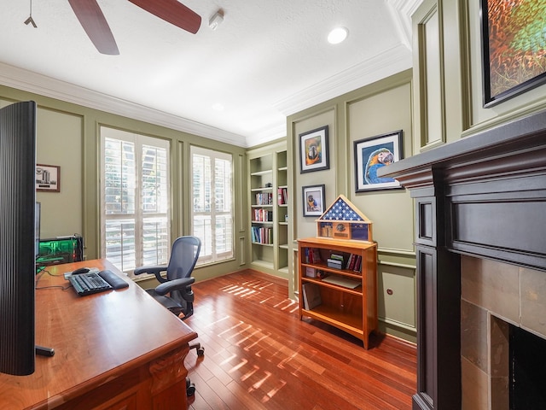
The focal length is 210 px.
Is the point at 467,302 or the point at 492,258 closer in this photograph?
the point at 492,258

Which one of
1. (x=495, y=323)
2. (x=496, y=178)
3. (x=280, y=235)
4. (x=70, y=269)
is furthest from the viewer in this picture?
(x=280, y=235)

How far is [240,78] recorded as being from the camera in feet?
7.77

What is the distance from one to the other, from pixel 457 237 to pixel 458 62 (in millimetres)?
815

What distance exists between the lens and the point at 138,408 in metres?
0.75

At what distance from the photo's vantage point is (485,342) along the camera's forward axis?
3.15 ft

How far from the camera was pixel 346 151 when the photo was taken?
2357 millimetres

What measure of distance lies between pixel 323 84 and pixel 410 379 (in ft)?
9.35

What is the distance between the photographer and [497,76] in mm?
828

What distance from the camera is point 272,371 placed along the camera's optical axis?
1677 millimetres

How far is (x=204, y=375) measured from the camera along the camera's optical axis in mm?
1664

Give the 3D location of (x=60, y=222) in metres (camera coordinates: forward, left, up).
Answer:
(2.47, 2.47, -0.20)

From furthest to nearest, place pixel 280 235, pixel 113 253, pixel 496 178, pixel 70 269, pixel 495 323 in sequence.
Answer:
pixel 280 235 > pixel 113 253 > pixel 70 269 > pixel 495 323 > pixel 496 178

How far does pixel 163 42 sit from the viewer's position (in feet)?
6.04

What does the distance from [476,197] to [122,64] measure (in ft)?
9.79

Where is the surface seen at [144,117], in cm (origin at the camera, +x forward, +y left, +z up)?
(310, 187, 127)

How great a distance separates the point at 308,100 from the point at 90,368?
289 centimetres

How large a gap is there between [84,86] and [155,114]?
2.65ft

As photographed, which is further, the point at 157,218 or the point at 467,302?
the point at 157,218

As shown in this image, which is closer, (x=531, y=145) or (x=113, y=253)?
(x=531, y=145)

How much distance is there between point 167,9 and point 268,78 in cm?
140

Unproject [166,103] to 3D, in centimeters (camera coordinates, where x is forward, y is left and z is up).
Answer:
(297, 148, 141)

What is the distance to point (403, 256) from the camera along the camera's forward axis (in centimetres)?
201
